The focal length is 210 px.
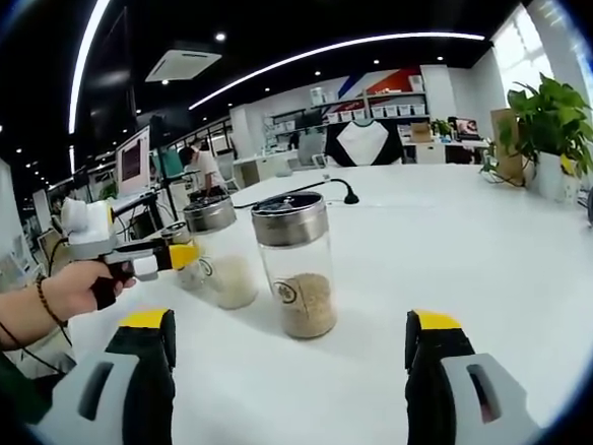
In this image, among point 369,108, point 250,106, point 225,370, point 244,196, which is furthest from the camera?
point 250,106

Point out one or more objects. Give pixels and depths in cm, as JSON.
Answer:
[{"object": "tan-grain jar", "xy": [298, 268], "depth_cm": 14.8}]

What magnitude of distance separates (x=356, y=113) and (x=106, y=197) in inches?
200.51

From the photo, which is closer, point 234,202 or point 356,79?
point 234,202

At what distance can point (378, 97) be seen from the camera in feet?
13.078

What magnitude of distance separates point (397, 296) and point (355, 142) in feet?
3.752

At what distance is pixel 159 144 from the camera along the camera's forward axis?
5.038 ft

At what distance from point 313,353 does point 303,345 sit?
12mm

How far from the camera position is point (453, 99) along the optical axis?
3093 millimetres

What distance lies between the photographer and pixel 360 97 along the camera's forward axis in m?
4.163

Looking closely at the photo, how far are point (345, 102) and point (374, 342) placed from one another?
5362 millimetres

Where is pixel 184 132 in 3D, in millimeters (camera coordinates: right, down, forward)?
(-1053, -844, 1695)

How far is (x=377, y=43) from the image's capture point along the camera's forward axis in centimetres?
298.6

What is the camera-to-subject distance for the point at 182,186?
2.073 m

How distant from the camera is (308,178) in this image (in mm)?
917

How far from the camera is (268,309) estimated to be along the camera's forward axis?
0.720ft

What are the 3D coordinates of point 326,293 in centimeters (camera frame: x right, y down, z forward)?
(2.4, 5.6, 16.2)

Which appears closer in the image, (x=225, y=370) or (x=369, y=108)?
(x=225, y=370)
